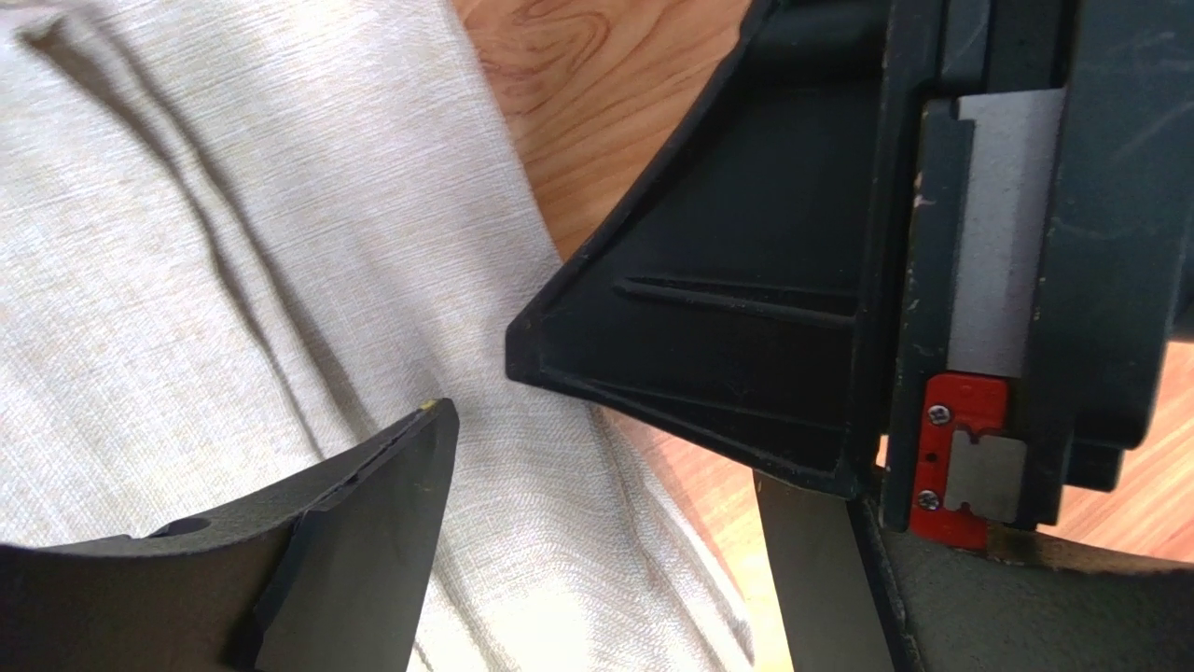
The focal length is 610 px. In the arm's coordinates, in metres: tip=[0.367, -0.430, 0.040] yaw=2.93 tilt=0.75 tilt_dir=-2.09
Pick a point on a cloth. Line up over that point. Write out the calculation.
Cloth: at (280, 255)
Going straight down, the gripper lands at: (578, 393)
Error right in the image: about -0.074 m
Error up in the image: about 0.039 m
Image right, in the arm's axes = (cos(yaw), sin(yaw)) = (cos(2.93), sin(2.93)) = (-0.978, 0.210)
Image up, in the arm's axes = (-sin(yaw), cos(yaw)) = (-0.210, -0.978)
Move = error right * image right + error up * image up = -0.074 * (-0.978, 0.210) + 0.039 * (-0.210, -0.978) = (0.064, -0.054) m
Goal = tip + move = (0.367, -0.430) + (0.064, -0.054) = (0.431, -0.484) m
Length of the move = sqrt(0.064^2 + (-0.054)^2) = 0.084 m
Lined up already (within 0.02 m)? 0.084 >= 0.02, so no
